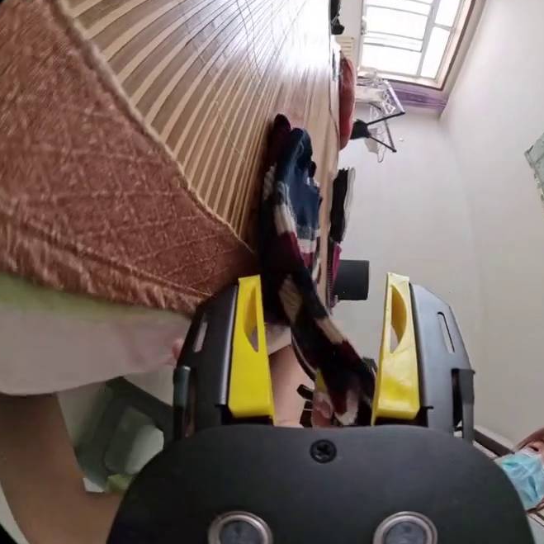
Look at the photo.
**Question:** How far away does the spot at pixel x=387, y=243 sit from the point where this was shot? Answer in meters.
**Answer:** 3.873 m

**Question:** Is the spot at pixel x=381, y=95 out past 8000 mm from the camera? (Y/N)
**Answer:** N

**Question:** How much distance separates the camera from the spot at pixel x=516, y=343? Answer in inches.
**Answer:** 84.7 in

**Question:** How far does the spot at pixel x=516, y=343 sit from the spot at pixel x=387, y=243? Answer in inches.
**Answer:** 114.2 in

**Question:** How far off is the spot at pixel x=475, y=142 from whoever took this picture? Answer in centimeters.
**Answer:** 297.8 cm

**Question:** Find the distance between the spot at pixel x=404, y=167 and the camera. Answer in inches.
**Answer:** 160.5 in

